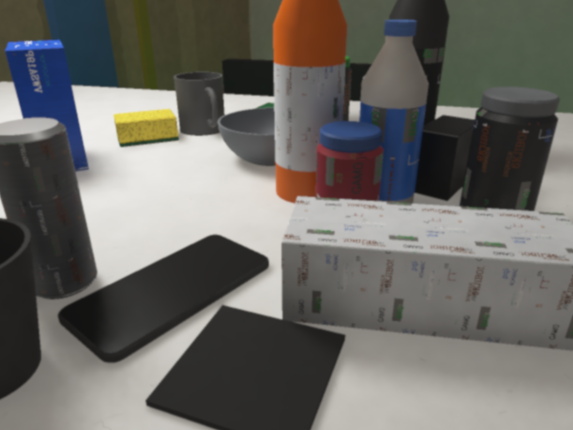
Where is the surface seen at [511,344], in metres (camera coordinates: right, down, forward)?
(0.155, 0.089, 0.316)

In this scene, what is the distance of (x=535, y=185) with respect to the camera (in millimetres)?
430

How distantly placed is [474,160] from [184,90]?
0.472 meters

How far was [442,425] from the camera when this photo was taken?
25.9cm

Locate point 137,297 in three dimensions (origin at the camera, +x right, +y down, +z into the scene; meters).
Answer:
(-0.115, 0.063, 0.354)

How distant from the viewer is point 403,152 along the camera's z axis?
469 millimetres

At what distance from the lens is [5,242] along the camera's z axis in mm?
299

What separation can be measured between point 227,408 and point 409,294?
5.47 inches

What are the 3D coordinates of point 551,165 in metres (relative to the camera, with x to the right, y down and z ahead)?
(0.364, -0.068, 0.629)

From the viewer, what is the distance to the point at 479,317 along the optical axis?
311 millimetres

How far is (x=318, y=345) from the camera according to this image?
0.311 metres

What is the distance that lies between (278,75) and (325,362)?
0.988 ft

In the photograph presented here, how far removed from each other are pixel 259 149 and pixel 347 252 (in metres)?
0.309

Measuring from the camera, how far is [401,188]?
48.8cm

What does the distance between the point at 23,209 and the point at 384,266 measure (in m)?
0.254

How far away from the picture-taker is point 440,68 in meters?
0.603

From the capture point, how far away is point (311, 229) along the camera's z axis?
1.069 feet

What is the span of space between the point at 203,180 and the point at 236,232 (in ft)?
0.485
